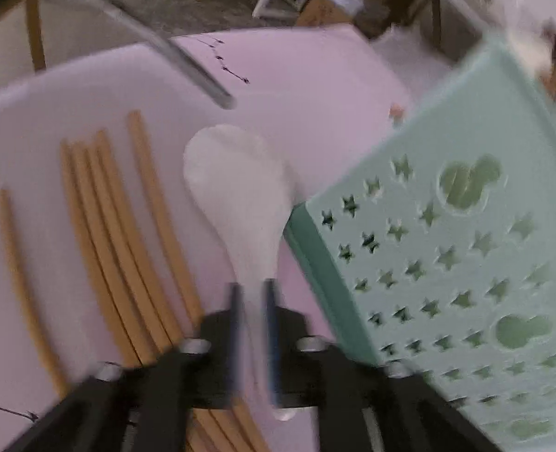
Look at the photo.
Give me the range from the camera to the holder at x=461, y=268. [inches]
3.7 inches.
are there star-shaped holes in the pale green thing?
yes, lots of them
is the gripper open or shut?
it's slightly open, with a gap between the two dark fingers.
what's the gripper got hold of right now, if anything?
it doesn't look like it's gripping anything yet, though its fingers are over the handle of the white spoon.
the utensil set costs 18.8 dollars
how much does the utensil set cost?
it costs 18.8 dollars.
